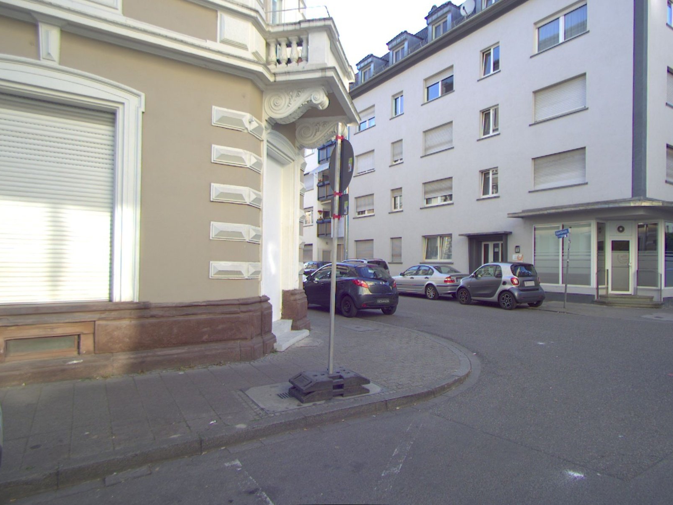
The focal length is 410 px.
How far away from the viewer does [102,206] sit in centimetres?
553

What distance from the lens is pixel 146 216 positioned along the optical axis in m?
5.57

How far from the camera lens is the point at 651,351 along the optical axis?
6900mm

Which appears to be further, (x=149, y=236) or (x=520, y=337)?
(x=520, y=337)

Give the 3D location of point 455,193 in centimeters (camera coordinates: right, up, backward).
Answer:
(591, 280, -2047)

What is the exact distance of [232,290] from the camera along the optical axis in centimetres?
615

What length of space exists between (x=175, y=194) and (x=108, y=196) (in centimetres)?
83

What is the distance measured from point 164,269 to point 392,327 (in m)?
5.25

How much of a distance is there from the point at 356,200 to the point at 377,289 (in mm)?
17121

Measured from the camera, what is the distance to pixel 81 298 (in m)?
5.42

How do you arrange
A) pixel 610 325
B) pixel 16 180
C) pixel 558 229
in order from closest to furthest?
pixel 16 180 < pixel 610 325 < pixel 558 229

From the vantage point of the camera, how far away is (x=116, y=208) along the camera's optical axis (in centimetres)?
544

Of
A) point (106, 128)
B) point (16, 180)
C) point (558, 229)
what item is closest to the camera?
point (16, 180)

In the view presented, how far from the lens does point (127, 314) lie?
5354mm

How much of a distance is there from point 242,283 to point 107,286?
179 centimetres

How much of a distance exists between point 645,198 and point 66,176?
1580cm

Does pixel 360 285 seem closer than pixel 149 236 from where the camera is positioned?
No

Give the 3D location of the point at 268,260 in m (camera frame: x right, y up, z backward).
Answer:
(-1.27, -0.15, -7.81)

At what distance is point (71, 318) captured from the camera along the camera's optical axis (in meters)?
5.06

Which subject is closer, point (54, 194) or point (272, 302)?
point (54, 194)

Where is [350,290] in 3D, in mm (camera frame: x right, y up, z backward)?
(367, -984, -11100)

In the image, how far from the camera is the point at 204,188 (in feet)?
19.6

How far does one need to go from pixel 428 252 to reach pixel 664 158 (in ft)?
35.0
